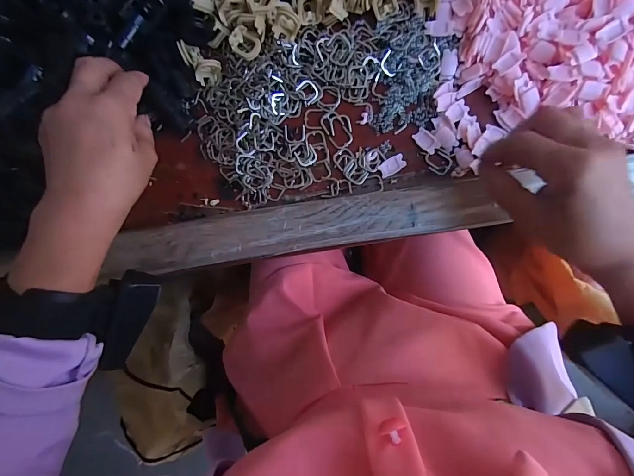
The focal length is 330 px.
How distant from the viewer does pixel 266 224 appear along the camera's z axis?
0.946 ft

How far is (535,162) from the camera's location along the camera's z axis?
0.662 feet

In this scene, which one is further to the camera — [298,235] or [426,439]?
[298,235]

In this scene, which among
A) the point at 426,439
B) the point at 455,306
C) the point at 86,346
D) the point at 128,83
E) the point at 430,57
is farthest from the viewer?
the point at 455,306

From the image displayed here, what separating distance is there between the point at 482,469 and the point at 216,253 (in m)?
0.236

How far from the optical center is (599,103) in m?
0.269

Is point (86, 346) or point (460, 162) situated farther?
point (460, 162)

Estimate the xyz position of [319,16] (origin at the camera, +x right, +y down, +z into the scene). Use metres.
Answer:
(0.002, -0.201, 0.298)

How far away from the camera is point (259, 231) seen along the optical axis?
28.8cm

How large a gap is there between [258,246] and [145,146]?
115 millimetres

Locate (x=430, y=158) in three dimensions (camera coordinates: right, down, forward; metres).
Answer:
(0.102, -0.071, 0.296)

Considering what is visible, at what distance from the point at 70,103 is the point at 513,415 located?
12.32 inches

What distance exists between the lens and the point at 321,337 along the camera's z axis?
343mm

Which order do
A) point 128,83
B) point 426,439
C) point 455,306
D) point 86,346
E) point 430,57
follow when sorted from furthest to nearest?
point 455,306
point 430,57
point 128,83
point 86,346
point 426,439

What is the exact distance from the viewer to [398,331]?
321mm

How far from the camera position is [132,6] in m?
0.276

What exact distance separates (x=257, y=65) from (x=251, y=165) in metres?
0.088

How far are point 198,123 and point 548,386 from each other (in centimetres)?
38.9

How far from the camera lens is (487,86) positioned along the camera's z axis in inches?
11.43

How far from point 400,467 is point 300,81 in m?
0.292

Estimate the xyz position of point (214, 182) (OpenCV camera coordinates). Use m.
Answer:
(-0.095, -0.052, 0.307)

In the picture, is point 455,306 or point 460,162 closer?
point 460,162

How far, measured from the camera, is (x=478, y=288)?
394mm
